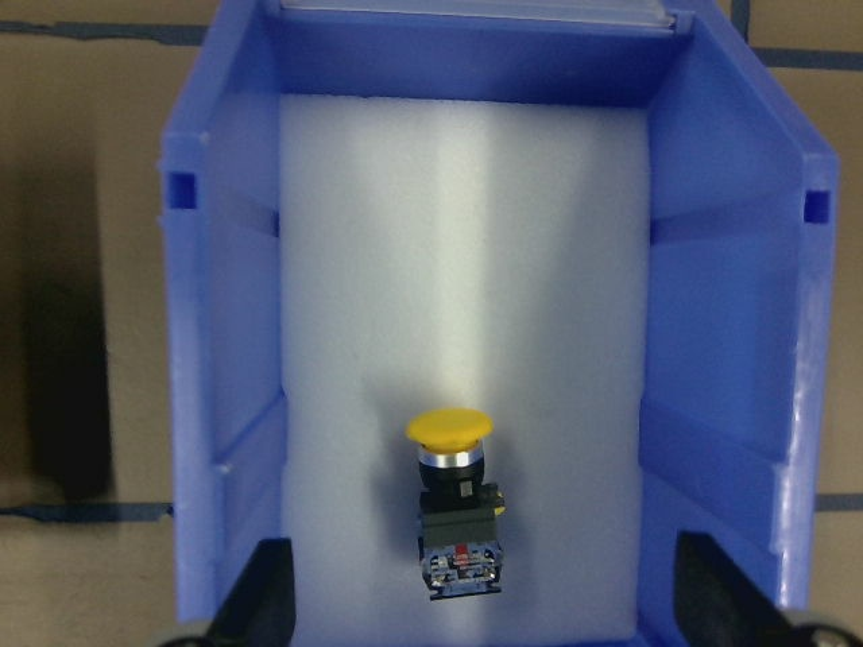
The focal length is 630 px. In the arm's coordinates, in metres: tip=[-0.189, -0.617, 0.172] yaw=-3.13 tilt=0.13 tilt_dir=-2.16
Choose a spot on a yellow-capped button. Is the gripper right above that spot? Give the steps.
Yellow-capped button: at (441, 430)
Where the gripper would land: (443, 455)
Error right in the picture ≈ 0.000 m
Error up in the picture ≈ 0.009 m
Picture right, in the arm's axes = (cos(yaw), sin(yaw)) = (cos(-3.13), sin(-3.13)) = (-1.000, -0.012)
Picture up, in the arm's axes = (-sin(yaw), cos(yaw)) = (0.012, -1.000)
Move = error right * picture right + error up * picture up = 0.000 * (-1.000, -0.012) + 0.009 * (0.012, -1.000) = (0.000, -0.009) m
New position = tip + move = (-0.189, -0.617) + (0.000, -0.009) = (-0.189, -0.626) m
Length of the move = sqrt(0.000^2 + (-0.009)^2) = 0.009 m
Lined up (within 0.02 m)? 0.009 < 0.02, so yes
